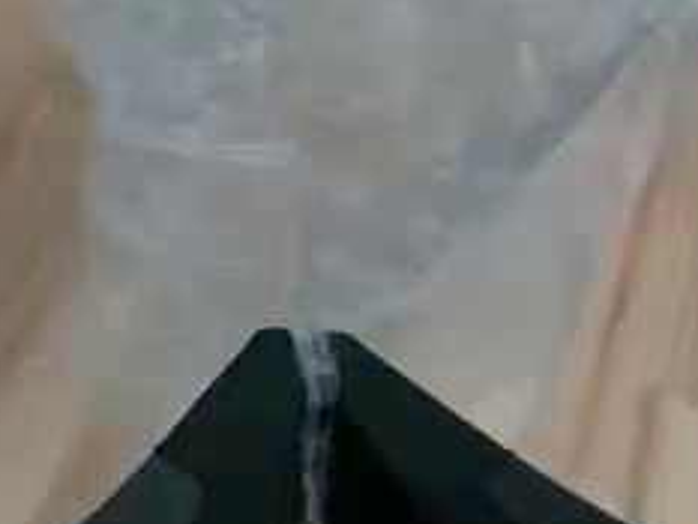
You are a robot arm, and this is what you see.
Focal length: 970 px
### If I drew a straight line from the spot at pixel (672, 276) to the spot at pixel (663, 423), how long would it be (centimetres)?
~4.5cm

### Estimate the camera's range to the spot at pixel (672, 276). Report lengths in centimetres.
~28.3cm

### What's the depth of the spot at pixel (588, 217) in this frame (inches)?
~11.0in

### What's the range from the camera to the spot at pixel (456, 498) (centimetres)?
~6.9cm

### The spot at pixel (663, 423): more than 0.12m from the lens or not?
Yes

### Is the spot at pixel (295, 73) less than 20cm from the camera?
No

